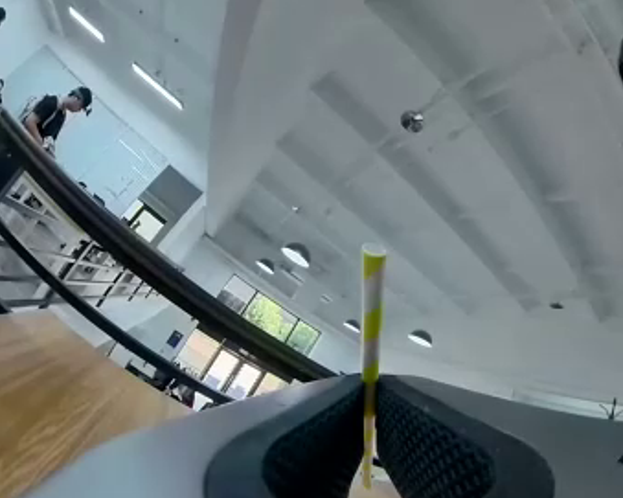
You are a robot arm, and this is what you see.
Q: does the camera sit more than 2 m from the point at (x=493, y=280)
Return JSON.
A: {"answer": true}
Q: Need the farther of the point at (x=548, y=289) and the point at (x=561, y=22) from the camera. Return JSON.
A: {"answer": "point at (x=548, y=289)"}
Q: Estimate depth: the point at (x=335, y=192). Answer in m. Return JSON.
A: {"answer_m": 4.91}
